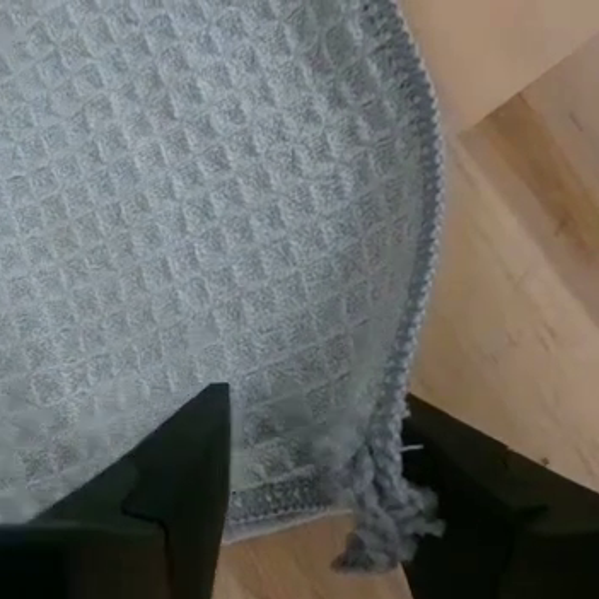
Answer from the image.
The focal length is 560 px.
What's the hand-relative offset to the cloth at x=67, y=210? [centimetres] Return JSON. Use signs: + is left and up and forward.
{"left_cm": 5.1, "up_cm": 3.3, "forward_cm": 2.6}
